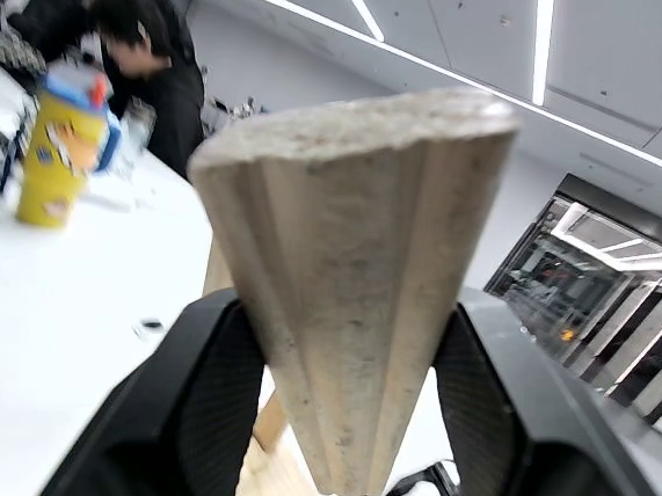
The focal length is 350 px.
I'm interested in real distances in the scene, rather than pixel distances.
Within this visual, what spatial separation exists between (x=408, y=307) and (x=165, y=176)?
1211mm

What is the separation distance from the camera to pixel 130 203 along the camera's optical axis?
31.04 inches

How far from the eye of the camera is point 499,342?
0.199 ft

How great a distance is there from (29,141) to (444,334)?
2.195 feet

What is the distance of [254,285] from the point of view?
0.067 meters

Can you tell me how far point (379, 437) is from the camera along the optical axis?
0.104 m

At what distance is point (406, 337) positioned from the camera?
0.240 ft

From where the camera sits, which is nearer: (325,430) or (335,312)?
(335,312)

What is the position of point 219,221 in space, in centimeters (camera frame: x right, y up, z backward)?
(-1.9, 0.4, -6.0)

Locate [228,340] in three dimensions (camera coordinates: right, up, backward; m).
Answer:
(-0.020, -0.018, -0.069)

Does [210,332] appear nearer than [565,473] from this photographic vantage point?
No

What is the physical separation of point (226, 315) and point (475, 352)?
4.8 cm

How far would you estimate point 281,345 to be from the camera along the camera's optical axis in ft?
0.260

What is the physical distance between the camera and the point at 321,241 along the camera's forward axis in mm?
58

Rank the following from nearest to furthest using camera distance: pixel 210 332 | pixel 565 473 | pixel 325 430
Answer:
pixel 565 473 < pixel 210 332 < pixel 325 430

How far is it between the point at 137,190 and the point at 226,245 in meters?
0.973

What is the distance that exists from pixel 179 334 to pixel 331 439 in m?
0.065

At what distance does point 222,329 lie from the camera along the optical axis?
0.067 metres

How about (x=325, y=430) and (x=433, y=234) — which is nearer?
(x=433, y=234)

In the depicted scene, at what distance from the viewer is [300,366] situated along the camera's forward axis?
8.3cm

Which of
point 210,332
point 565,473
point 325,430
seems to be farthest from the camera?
point 325,430

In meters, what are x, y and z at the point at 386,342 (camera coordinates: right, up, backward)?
(0.012, -0.020, -0.074)
